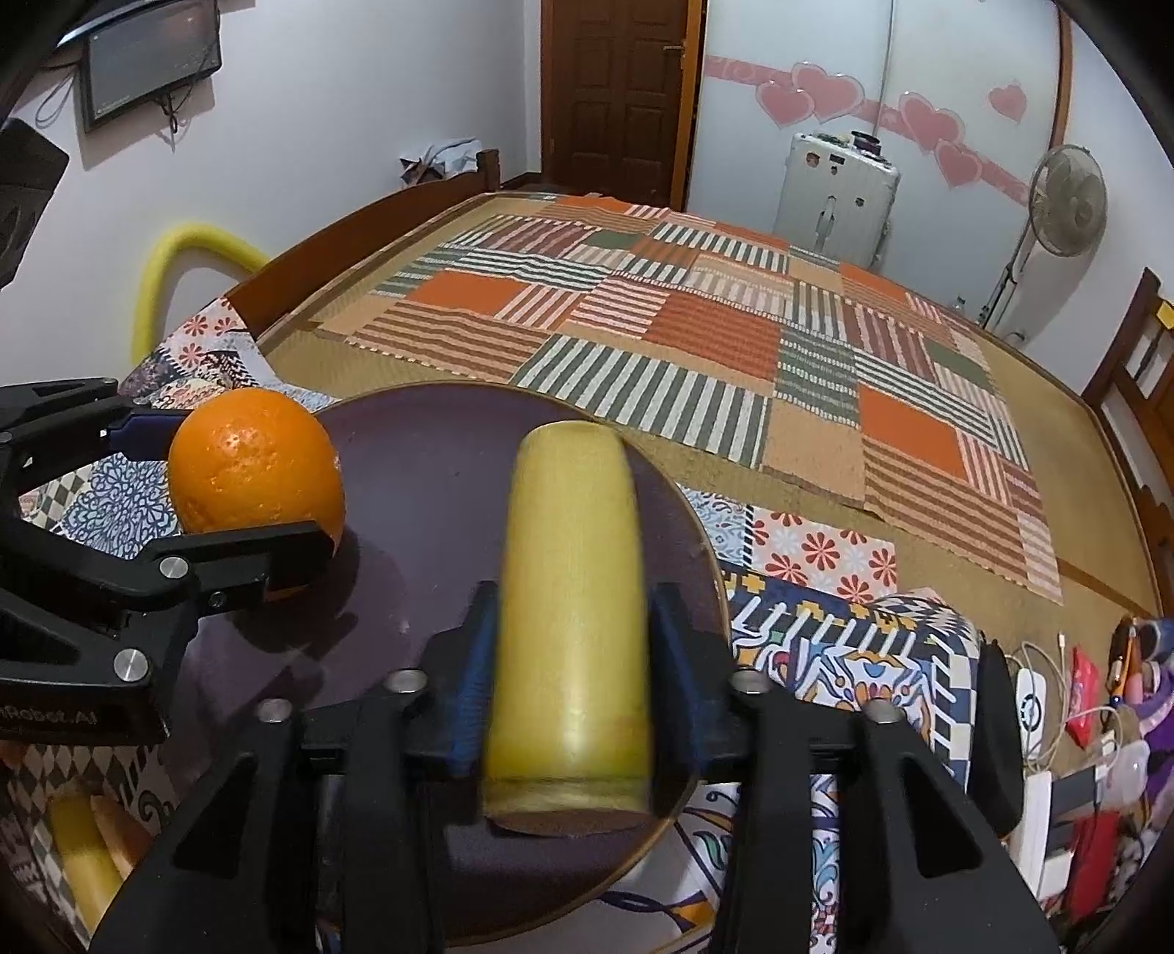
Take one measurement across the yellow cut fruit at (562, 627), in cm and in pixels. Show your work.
True size ≈ 3.4 cm
Opposite edges: (498, 629), (647, 626)
Size in pixels = √((647 − 498)² + (629 − 626)²) = 149 px
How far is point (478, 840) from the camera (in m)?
0.087
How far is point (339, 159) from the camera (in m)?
1.092
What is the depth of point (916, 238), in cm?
119.8
